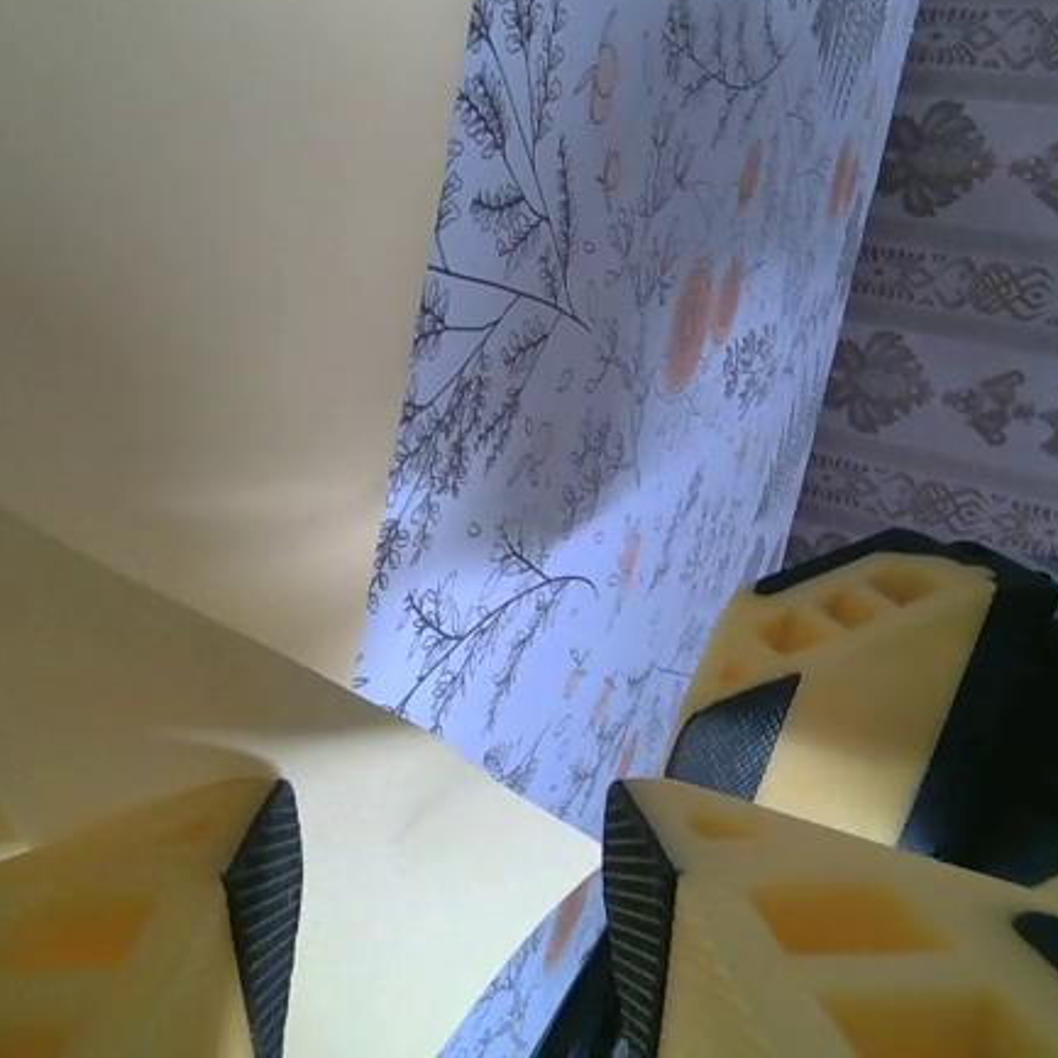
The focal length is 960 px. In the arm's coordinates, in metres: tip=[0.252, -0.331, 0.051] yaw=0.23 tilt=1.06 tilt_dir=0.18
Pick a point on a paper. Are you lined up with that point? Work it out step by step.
Paper: pixel (10, 252)
Going straight down, the gripper lands at: (188, 708)
Error right in the picture ≈ -0.009 m
Error up in the picture ≈ 0.055 m
Picture right, in the arm's axes = (cos(yaw), sin(yaw)) = (cos(0.23), sin(0.23)) = (0.974, 0.228)
Picture up, in the arm's axes = (-sin(yaw), cos(yaw)) = (-0.228, 0.974)
Move = error right × picture right + error up × picture up = -0.009 × (0.974, 0.228) + 0.055 × (-0.228, 0.974) = (-0.021, 0.052) m
Goal = tip + move = (0.252, -0.331) + (-0.021, 0.052) = (0.231, -0.279) m
Distance to move = √((-0.021)² + 0.052²) = 0.056 m
Lined up (within 0.02 m)? 0.056 ≥ 0.02, so no
